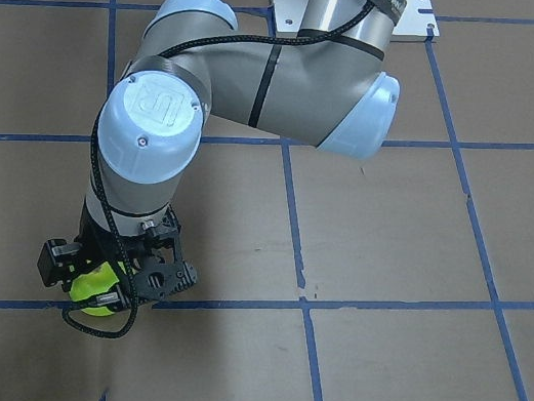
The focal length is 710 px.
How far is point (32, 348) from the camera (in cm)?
82.4
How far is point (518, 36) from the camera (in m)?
1.10
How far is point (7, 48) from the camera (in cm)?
103.7
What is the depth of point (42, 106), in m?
0.99
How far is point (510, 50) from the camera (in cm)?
108.8
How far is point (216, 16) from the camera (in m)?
0.61
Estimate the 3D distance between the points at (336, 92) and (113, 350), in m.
0.41
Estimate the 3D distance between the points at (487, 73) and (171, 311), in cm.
60.4
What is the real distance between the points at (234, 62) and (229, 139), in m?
0.40
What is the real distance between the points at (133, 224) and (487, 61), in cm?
71.8
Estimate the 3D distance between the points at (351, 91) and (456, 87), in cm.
54.2
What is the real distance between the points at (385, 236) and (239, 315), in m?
0.22
